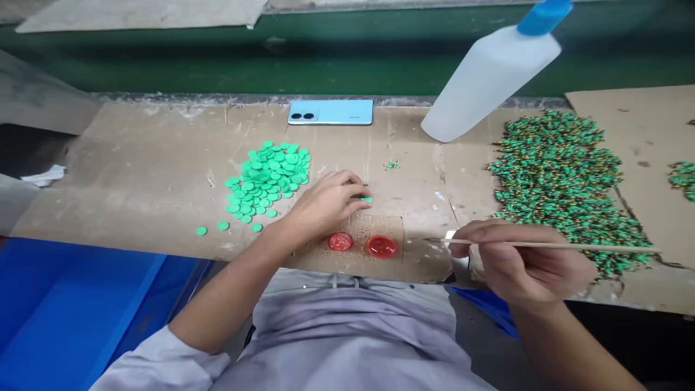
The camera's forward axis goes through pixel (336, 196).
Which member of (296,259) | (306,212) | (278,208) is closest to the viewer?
(306,212)

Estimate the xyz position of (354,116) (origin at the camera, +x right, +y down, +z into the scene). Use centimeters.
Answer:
(3.4, -20.1, 32.0)

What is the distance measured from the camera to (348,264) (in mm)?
250

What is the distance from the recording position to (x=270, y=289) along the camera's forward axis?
1.209 ft

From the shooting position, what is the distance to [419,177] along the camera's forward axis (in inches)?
11.20

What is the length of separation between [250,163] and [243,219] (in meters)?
0.127

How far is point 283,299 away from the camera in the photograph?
0.334 meters

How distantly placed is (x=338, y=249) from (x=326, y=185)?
11.2cm

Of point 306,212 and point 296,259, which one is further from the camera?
point 296,259

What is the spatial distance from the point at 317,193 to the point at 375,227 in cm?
11.8

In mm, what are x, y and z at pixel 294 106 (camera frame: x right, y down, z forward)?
(-83, -237, 337)

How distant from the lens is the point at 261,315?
339 millimetres

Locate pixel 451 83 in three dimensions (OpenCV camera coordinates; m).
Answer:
(0.149, -0.193, 0.218)

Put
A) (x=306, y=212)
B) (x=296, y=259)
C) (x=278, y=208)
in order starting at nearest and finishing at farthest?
(x=306, y=212)
(x=296, y=259)
(x=278, y=208)

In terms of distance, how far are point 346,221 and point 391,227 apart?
0.070m

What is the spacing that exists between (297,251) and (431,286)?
0.935ft

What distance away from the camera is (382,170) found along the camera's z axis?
0.292m

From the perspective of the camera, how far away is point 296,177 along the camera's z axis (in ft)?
0.954

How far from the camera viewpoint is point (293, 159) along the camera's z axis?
30.0cm

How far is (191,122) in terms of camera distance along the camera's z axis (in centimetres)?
35.9

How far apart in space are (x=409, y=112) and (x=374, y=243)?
32.5 centimetres

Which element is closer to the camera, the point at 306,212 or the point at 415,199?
the point at 306,212
